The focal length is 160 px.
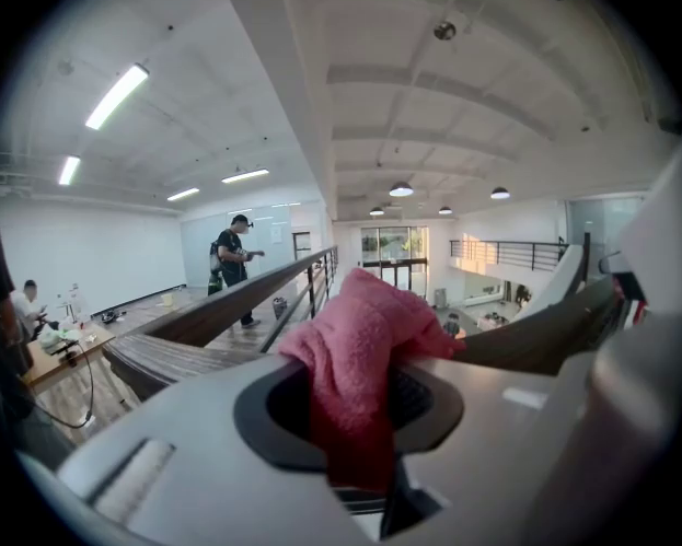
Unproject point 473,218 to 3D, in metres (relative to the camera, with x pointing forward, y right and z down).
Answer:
(5.693, 5.685, -2.283)

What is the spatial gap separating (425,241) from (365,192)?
12.936ft

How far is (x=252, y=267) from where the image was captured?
4473 mm

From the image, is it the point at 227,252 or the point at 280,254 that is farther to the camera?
the point at 280,254

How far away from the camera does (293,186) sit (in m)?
4.219

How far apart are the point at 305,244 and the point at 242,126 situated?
5.584m

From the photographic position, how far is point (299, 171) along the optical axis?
13.442 feet

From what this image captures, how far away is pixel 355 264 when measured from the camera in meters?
7.646

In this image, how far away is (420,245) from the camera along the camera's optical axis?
7761 millimetres

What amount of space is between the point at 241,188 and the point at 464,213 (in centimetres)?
844.7

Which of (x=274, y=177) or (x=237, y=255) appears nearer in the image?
(x=237, y=255)

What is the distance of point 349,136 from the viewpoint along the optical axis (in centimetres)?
293.9

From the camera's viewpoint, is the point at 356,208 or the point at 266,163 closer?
the point at 266,163

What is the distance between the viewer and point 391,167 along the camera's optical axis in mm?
4312

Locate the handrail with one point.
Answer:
(170, 351)

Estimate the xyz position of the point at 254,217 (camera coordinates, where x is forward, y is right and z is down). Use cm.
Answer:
(426.3, -250.0, -159.4)

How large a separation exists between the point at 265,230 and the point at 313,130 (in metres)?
3.687

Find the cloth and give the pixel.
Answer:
[360,343]

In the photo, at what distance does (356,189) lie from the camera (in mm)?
6204
